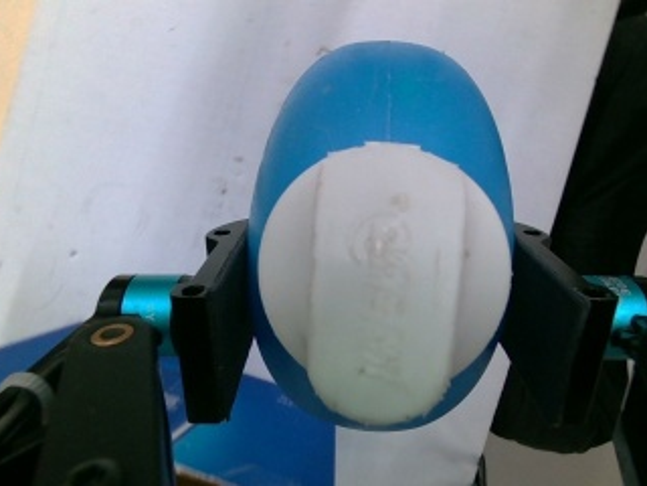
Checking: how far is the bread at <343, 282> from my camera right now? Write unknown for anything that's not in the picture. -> unknown
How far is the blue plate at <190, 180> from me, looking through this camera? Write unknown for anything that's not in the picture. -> unknown
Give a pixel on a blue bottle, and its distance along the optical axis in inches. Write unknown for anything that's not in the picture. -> <381, 130>, 3.2 in
